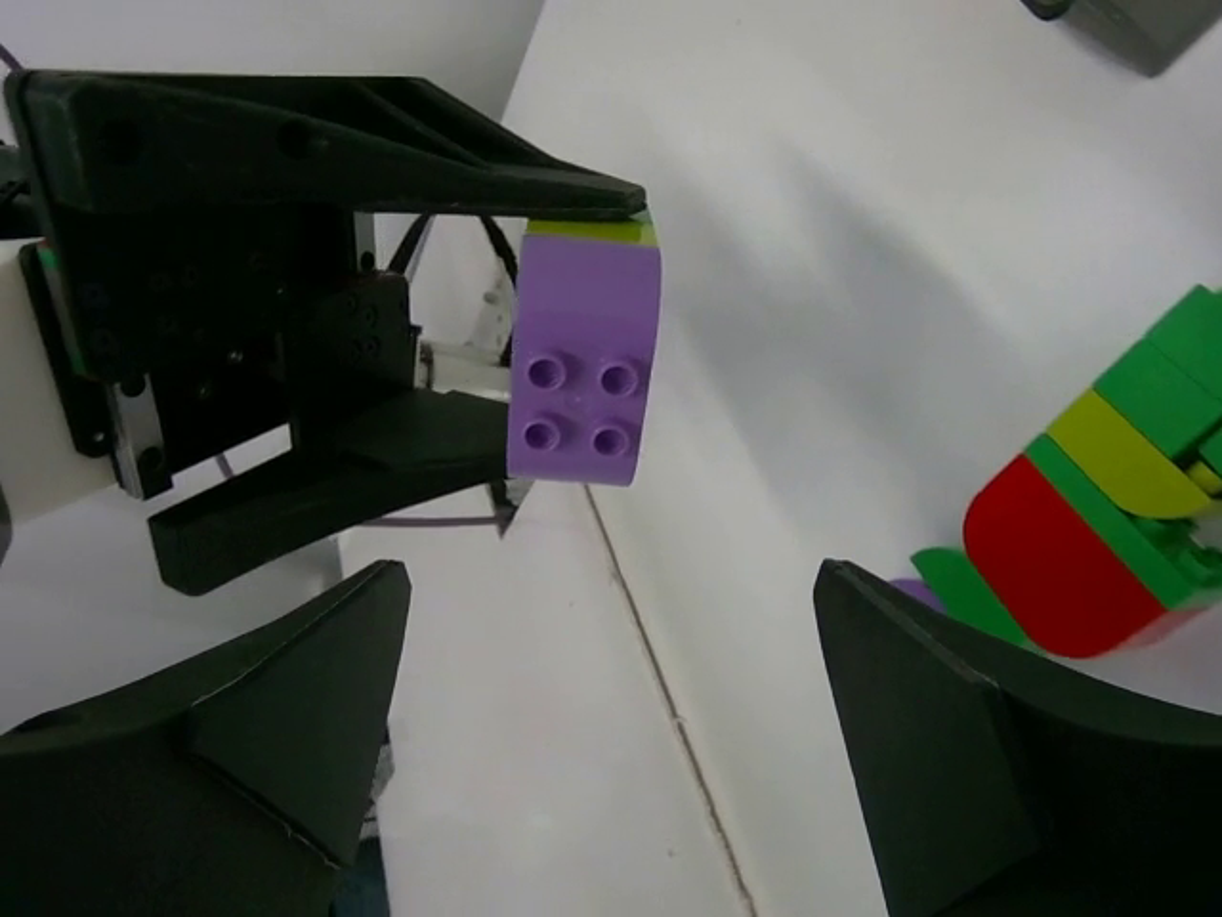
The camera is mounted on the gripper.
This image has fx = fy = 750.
Q: Suppose the picture is reflected across a vertical line. Would the lime green lego at (1180,572) then sit to the left or right of the purple lego at (587,291)?
A: left
Q: Suppose a light puff of air blows the purple lego at (587,291) slightly toward the camera's left. Do the purple lego at (587,291) and the lime green lego at (1180,572) end up further apart or closer together?
A: further apart
